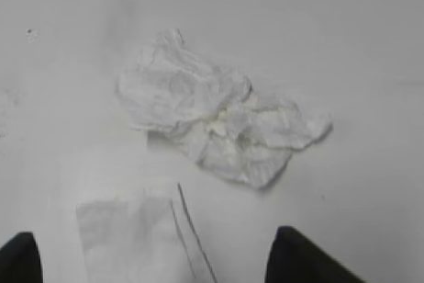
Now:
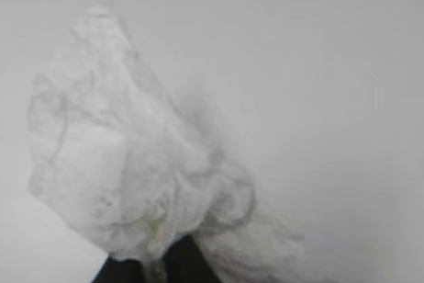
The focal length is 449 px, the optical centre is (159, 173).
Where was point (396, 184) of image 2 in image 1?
[334, 33]
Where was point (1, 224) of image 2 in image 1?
[51, 94]
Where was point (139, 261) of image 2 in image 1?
on the gripper
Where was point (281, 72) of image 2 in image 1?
out of view
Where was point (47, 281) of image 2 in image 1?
[86, 130]
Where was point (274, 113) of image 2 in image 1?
out of view
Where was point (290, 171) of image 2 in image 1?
[254, 34]
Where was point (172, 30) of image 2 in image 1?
out of view
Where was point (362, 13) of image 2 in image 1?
out of view
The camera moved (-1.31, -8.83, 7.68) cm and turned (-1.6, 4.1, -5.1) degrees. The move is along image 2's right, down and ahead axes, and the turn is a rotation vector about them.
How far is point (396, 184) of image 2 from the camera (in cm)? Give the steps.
Match in image 1: (334, 33)
Lens distortion: small
With the camera's turn undone = (334, 33) rotated by (1.6, -4.1, 5.1) degrees = (311, 37)
Parallax in y = 37 - 184 = -147 px
Pixels from centre = 37 - 173 = -136 px
Depth = (focal length * move down - pixels from centre * move ahead) / parallax = (449 * (-8.83) - (-136) * 7.68) / (-147) = (-3964.67 - (-1044.48)) / (-147) = -2920.19 / (-147) = 19.9 cm
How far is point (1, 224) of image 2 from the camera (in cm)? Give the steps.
Match in image 1: (51, 94)
Lens distortion: small
With the camera's turn undone = (51, 94) rotated by (1.6, -4.1, 5.1) degrees = (24, 68)
Parallax in y = 68 - 224 = -156 px
Pixels from centre = 68 - 173 = -105 px
Depth = (focal length * move down - pixels from centre * move ahead) / parallax = (449 * (-8.83) - (-105) * 7.68) / (-156) = (-3964.67 - (-806.4)) / (-156) = -3158.27 / (-156) = 20.2 cm
